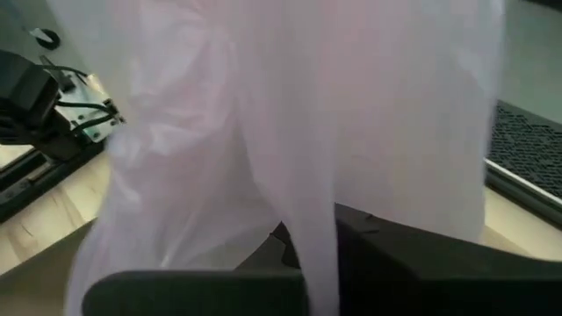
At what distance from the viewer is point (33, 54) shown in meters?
1.77

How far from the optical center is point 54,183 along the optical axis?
1.409 ft

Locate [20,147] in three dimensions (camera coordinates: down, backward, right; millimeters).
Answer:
(-19, -444, -414)

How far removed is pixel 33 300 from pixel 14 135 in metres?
0.20

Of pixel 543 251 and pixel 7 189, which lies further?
pixel 7 189

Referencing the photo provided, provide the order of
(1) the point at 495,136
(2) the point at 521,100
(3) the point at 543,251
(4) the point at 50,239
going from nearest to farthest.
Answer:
(3) the point at 543,251, (4) the point at 50,239, (1) the point at 495,136, (2) the point at 521,100

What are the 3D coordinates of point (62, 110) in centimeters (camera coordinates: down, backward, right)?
(-8.4, -47.4, -37.0)

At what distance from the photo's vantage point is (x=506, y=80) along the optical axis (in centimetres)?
152.3

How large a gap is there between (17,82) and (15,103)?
2.6cm

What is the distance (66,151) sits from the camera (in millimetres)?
422

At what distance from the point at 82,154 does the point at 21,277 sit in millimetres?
181

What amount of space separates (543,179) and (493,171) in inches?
12.92

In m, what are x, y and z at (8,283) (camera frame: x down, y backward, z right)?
(0.158, -0.362, -0.351)

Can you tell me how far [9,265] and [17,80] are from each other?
246 mm

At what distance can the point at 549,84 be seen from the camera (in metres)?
1.50

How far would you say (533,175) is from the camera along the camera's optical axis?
1.934 feet

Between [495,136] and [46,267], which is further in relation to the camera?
[495,136]

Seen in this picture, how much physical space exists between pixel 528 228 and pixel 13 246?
0.68 metres

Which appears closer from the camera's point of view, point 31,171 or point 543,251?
point 543,251

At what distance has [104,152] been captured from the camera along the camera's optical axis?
459 millimetres

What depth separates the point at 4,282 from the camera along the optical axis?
1.190 feet

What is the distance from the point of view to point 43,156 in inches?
16.92

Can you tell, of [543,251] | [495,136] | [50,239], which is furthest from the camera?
[495,136]
